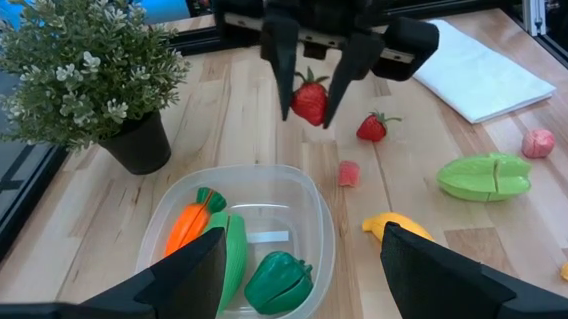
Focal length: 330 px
If you subtract the horizontal image position of the dark green pepper located at (x=278, y=290) from that of the potted plant, measured from the left edge, is the result positive? no
To set a sponge in the same half of the image as the potted plant, should the robot put it in the right or left half? left
Which of the potted plant or the dark green pepper located at (x=278, y=290) leaves more empty space between itself and the top of the image? the dark green pepper
